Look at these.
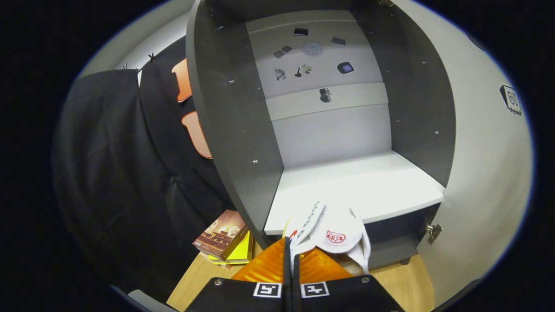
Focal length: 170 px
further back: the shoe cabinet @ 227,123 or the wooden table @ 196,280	The wooden table.
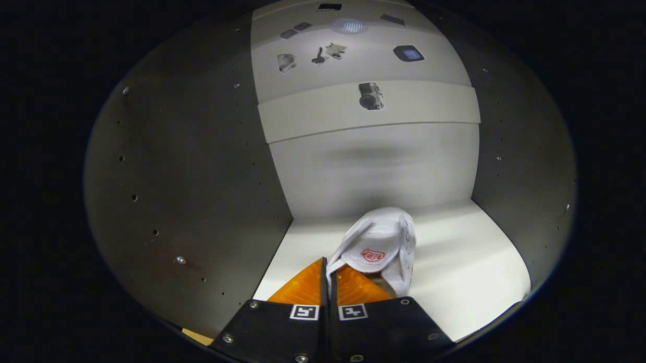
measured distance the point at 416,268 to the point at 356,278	9.3 cm.
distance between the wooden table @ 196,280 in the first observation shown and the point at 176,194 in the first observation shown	56.2 cm.
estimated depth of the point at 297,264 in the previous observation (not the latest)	8.6 cm.
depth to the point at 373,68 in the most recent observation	17.0 cm.
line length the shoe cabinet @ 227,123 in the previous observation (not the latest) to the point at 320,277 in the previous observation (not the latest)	22.2 cm.
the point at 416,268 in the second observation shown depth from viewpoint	13.9 cm.
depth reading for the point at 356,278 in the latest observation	9.7 cm.
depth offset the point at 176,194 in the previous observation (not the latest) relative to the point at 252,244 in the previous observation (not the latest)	27.7 cm.
